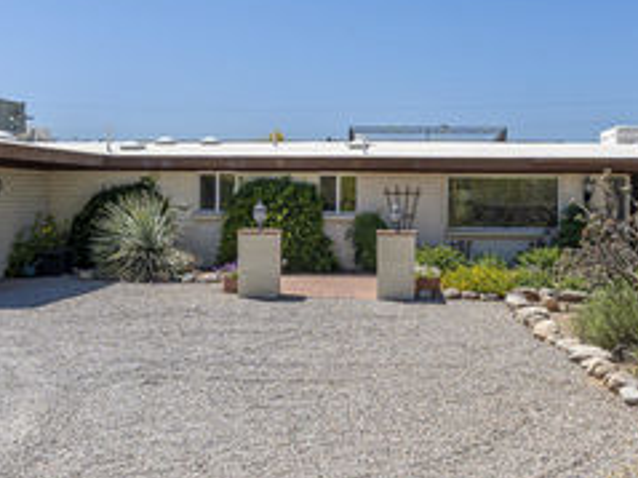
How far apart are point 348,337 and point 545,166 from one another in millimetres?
8080

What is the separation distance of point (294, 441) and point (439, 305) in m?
7.28

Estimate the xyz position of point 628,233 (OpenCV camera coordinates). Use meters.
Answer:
(3.81, -0.07, 8.92)

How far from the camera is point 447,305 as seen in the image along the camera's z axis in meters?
12.6

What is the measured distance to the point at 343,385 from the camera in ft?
24.0

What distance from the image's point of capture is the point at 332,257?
659 inches

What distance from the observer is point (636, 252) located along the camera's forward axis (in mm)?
8994

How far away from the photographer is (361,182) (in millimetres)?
16807

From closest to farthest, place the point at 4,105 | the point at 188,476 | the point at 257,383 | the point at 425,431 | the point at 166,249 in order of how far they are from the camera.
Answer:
the point at 188,476 < the point at 425,431 < the point at 257,383 < the point at 166,249 < the point at 4,105

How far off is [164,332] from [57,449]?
451 centimetres

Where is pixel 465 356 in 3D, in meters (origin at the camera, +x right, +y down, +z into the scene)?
(1.72, 1.35, 8.57)

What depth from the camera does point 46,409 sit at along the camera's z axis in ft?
21.5

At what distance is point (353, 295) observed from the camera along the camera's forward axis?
13517 mm

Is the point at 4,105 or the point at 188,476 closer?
the point at 188,476

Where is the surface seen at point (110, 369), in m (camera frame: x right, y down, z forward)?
(-2.13, 1.35, 8.00)

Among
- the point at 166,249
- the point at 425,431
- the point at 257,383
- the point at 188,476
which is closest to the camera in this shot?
the point at 188,476

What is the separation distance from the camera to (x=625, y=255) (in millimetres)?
8853

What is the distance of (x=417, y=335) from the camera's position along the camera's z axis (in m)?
9.87

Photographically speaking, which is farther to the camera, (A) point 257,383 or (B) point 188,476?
(A) point 257,383

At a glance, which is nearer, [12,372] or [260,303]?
[12,372]

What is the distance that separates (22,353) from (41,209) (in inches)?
365

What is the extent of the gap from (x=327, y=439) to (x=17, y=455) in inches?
85.4

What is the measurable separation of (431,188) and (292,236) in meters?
3.31
